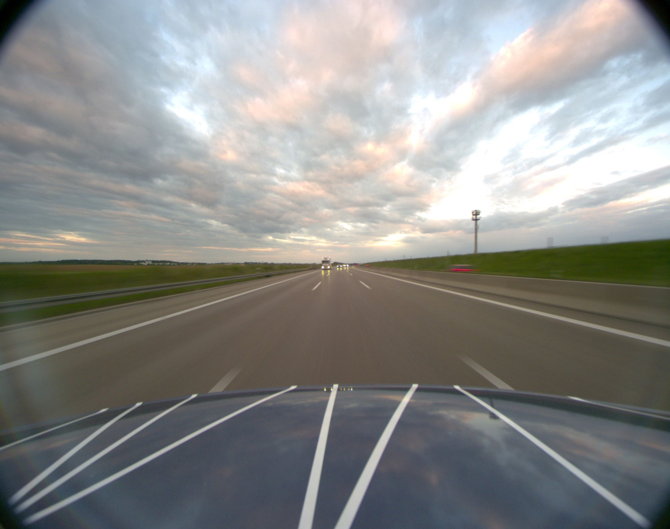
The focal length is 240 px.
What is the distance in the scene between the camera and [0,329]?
21.2 ft

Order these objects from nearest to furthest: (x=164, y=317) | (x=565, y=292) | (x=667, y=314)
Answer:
(x=667, y=314), (x=565, y=292), (x=164, y=317)

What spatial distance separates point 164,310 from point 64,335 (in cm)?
329

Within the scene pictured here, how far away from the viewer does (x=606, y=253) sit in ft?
90.6

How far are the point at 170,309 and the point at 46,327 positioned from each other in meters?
3.18

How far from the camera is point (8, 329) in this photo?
21.5ft

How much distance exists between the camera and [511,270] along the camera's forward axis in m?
38.2

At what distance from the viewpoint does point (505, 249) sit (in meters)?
48.3

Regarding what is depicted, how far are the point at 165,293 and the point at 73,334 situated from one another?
718cm

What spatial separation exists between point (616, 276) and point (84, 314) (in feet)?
132

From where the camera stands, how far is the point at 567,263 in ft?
100

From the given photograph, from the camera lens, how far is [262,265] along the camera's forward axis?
39047mm

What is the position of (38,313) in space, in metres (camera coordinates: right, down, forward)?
(-8.77, 1.36, 6.93)

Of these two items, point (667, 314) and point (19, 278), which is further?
point (19, 278)

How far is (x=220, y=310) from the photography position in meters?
9.24

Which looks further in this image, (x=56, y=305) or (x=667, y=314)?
(x=56, y=305)

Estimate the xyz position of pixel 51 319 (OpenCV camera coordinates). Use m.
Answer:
(-9.27, 1.71, 7.65)

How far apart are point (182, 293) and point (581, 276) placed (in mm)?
37117

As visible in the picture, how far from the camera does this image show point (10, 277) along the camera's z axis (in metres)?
8.69

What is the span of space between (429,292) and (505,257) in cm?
4176

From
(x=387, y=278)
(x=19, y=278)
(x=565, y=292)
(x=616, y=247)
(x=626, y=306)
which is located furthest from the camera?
(x=616, y=247)

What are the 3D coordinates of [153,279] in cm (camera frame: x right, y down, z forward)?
(-1191, 79, 1537)

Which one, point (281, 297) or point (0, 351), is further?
point (281, 297)
